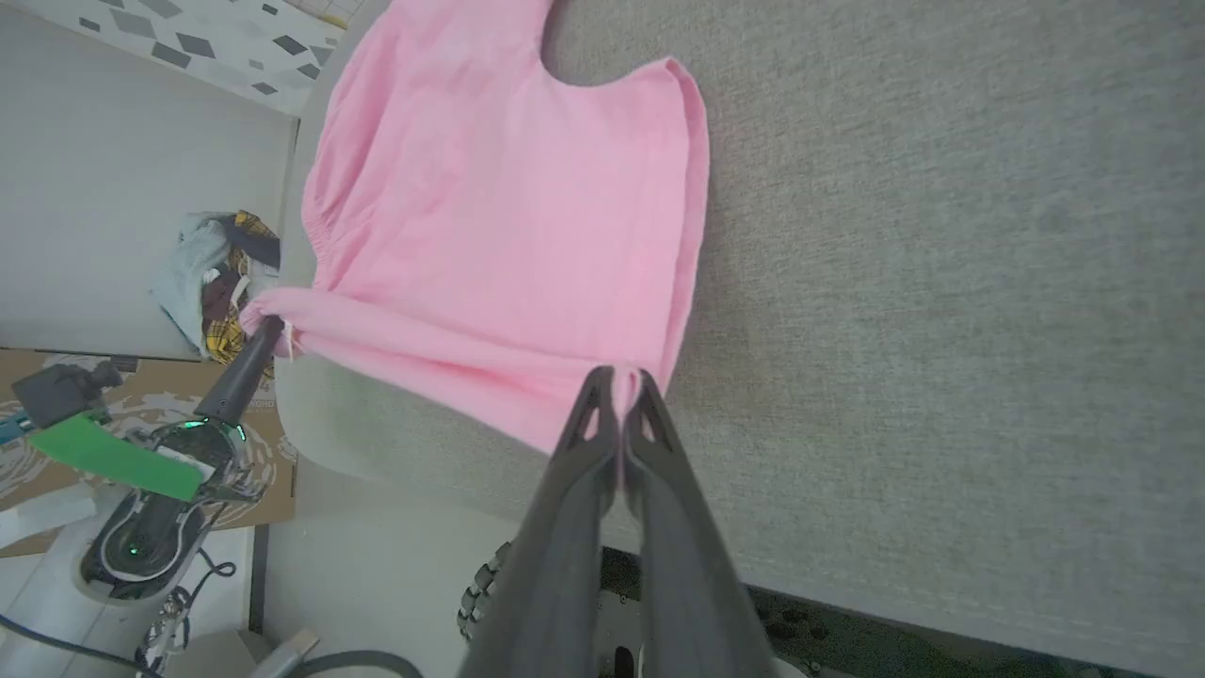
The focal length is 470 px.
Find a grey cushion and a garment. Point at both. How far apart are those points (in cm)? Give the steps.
Grey cushion: pixel (939, 389), depth: about 11.6 cm
Garment: pixel (504, 201), depth: about 21.1 cm
Gap in the image plane: about 15.0 cm
Depth gap = 21.1 - 11.6 = 9.5 cm
Total distance = sqrt(gap in the image plane^2 + depth gap^2) = sqrt(15.0^2 + 9.5^2) = 17.8 cm
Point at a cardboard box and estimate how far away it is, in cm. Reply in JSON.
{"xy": [185, 382], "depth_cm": 130.7}
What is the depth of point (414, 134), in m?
0.277
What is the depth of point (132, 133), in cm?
122.3
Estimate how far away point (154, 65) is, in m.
1.238
